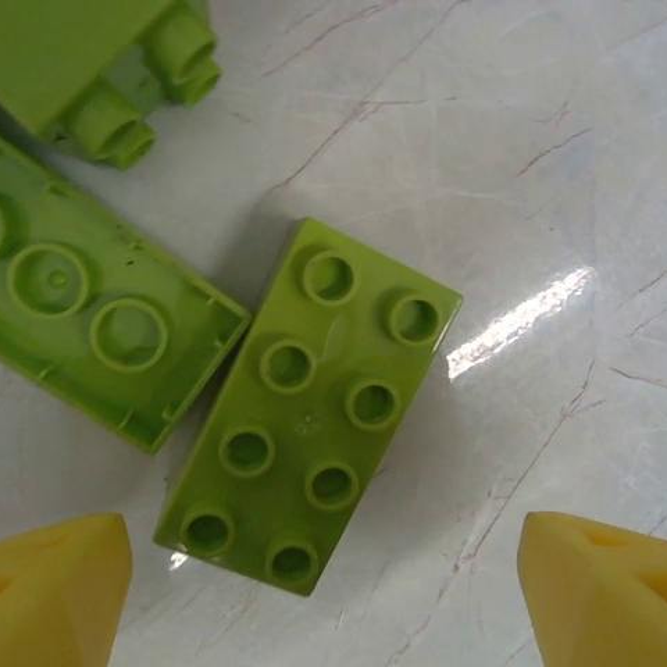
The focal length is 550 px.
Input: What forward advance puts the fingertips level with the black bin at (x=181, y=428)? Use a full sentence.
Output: No black bin in view, so I can't say.
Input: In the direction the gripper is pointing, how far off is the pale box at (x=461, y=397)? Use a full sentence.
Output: I can't tell, because I don't see any pale box.
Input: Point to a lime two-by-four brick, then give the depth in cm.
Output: (x=307, y=403), 9 cm
